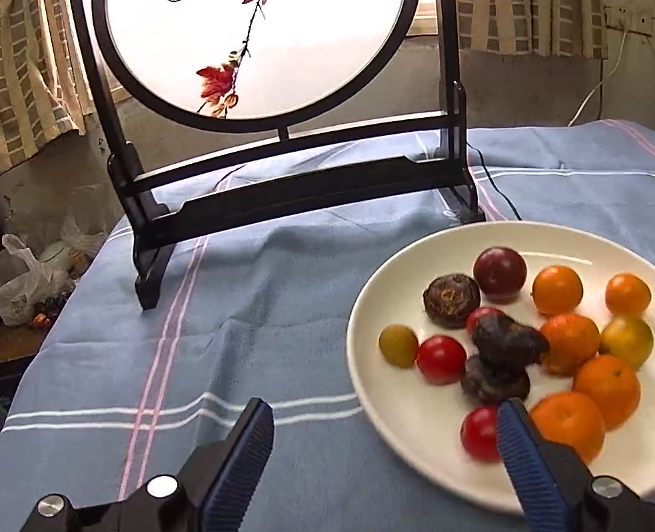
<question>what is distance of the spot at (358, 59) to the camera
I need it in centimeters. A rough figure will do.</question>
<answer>approx. 35cm</answer>
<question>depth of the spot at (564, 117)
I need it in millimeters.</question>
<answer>approx. 994mm</answer>
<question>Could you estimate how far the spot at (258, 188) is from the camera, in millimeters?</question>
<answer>approx. 416mm</answer>
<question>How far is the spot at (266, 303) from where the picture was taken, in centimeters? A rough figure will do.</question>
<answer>approx. 35cm</answer>
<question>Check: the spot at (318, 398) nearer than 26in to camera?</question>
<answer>yes</answer>
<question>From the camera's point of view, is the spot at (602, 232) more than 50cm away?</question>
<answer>no</answer>
